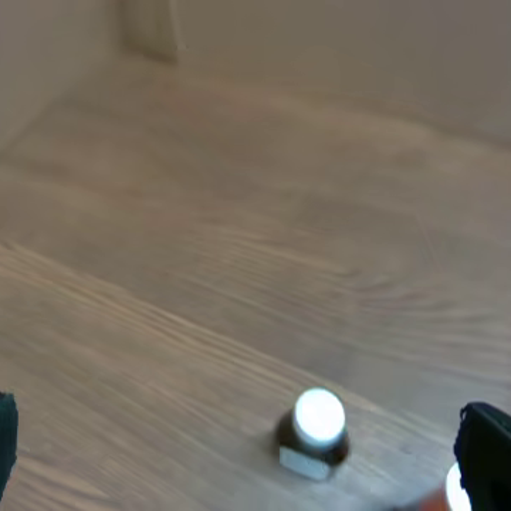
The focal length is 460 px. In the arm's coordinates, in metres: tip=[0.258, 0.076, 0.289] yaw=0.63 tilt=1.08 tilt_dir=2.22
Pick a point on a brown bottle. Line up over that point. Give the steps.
Brown bottle: at (311, 433)
Spot straight below the gripper: below the image
Error right in the image ≈ 0.039 m
Error up in the image ≈ 0.046 m
Image right, in the arm's axes = (cos(yaw), sin(yaw)) = (cos(0.63), sin(0.63)) = (0.808, 0.589)
Image up, in the arm's axes = (-sin(yaw), cos(yaw)) = (-0.589, 0.808)
Move = error right × image right + error up × image up = 0.039 × (0.808, 0.589) + 0.046 × (-0.589, 0.808) = (0.004, 0.060) m
Target = tip + move = (0.258, 0.076) + (0.004, 0.060) = (0.262, 0.136) m
Length of the move = √(0.004² + 0.060²) = 0.060 m
Already lined up (within 0.02 m)? 0.060 ≥ 0.02, so no
